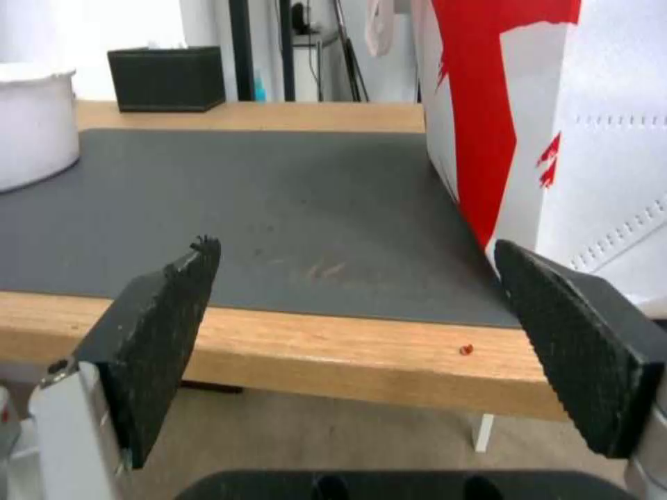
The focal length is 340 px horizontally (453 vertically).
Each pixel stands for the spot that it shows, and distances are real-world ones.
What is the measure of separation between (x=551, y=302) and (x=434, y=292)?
16.7 cm

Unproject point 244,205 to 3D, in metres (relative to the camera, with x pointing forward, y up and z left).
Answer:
(0.371, 0.035, 0.099)

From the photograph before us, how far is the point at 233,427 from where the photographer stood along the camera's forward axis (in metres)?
1.104

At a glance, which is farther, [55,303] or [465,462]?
[465,462]

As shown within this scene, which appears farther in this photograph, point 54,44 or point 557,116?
point 54,44

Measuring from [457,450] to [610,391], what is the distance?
3.609ft

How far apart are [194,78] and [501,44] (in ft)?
2.264

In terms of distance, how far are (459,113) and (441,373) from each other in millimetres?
147

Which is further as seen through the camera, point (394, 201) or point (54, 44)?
point (54, 44)

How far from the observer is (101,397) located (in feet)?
0.248

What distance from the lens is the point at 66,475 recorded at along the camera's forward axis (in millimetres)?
62

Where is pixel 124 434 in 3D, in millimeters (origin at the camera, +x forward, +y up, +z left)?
(82, -34, 52)

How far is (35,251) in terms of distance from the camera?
0.311 metres

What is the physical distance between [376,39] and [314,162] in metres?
0.178

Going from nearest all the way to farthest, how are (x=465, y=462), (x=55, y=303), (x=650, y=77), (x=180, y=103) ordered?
(x=650, y=77) < (x=55, y=303) < (x=180, y=103) < (x=465, y=462)

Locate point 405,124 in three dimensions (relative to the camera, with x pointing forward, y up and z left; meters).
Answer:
(0.599, 0.165, -0.125)

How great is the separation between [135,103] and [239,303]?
27.24 inches

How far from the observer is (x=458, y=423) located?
1102mm

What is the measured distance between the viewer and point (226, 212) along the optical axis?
1.184 ft

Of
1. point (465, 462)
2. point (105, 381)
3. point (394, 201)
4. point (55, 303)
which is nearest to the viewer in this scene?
point (105, 381)

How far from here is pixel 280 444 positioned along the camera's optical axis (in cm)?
105.8

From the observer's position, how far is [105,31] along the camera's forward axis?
0.827 meters

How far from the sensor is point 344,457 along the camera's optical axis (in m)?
1.019
